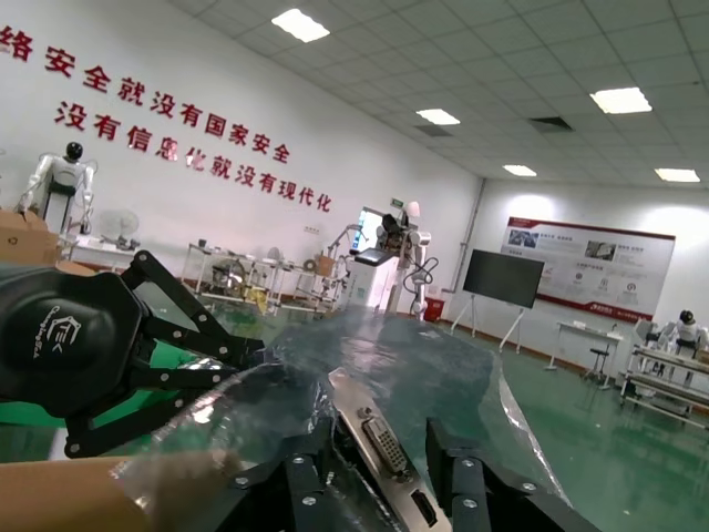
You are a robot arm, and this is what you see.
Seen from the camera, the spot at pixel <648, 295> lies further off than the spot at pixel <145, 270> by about 5.91 metres.
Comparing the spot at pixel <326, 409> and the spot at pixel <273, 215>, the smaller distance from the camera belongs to the spot at pixel <326, 409>.
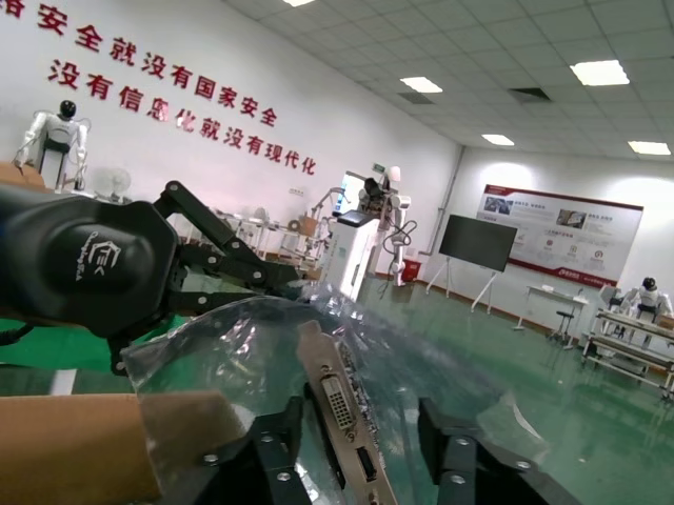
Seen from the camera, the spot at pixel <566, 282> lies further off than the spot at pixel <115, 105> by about 1.49 metres.
